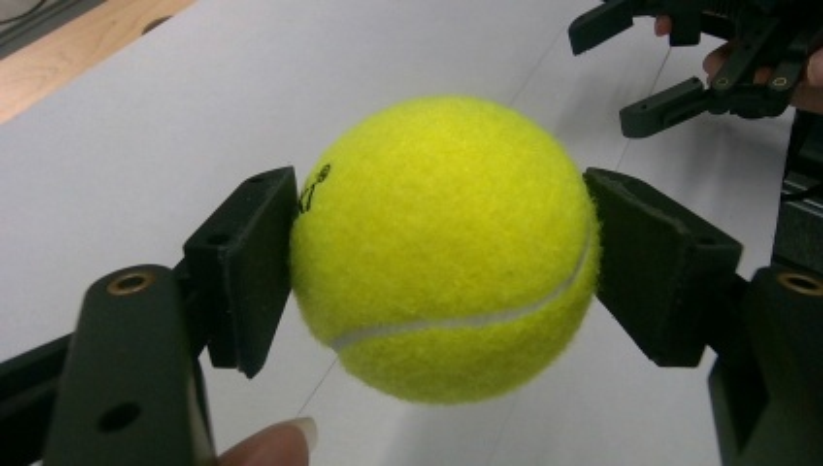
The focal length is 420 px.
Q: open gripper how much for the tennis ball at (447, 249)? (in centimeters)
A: 6.9cm, roughly.
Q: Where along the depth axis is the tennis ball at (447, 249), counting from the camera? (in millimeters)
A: Maybe 80mm.
